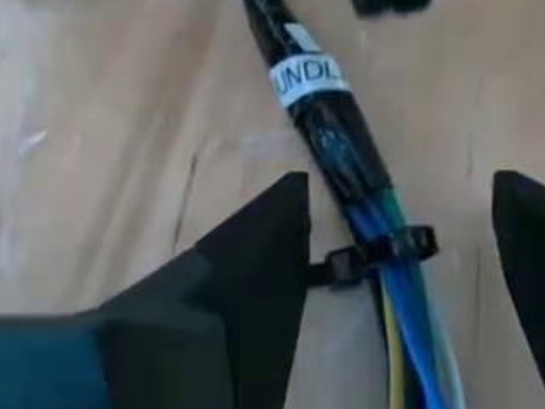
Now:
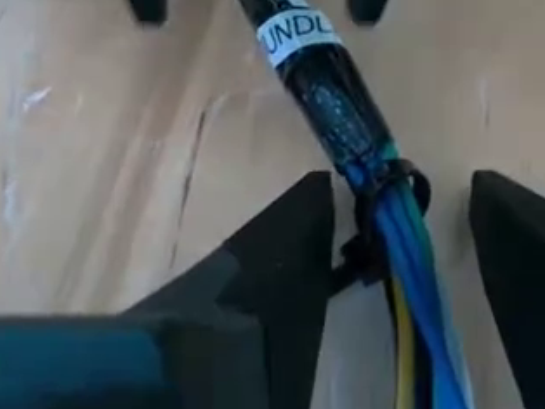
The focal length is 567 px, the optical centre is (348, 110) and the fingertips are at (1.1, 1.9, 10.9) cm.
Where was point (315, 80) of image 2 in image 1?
[322, 124]
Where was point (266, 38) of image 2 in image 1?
[278, 80]
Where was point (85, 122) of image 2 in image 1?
[82, 164]
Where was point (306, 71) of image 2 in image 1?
[314, 115]
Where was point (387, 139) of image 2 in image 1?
[387, 185]
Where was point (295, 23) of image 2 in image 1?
[305, 68]
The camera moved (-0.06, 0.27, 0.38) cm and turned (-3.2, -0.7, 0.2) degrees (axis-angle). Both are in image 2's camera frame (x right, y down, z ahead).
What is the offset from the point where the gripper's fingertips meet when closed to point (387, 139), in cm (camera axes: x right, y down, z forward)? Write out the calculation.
Match in image 1: (387, 185)
Lens distortion: small
With the camera's turn undone = (387, 185) rotated by (3.2, 0.7, -0.2) degrees = (394, 153)
Parallax in y = 153 - 139 = 14 px
Pixels from centre = 153 - 110 = 43 px
Depth = (focal length * move down - pixels from centre * move ahead) / parallax = (567 * 0.27 - 43 * 0.38) / 14 = (153.09 - 16.34) / 14 = 136.75 / 14 = 9.8 cm
Right of the camera = (x - centre x) * depth / focal length = (387 - 348) * 9.8 / 567 = 0.7 cm
Down from the camera = (y - centre y) * depth / focal length = (139 - 110) * 9.8 / 567 = 0.5 cm
Offset = (right, down, depth) - fingertips = (0.7, 0.5, 9.8) - (1.1, 1.9, 10.9) = (-0.4, -1.4, -1.1) cm
Between the fingers? maybe
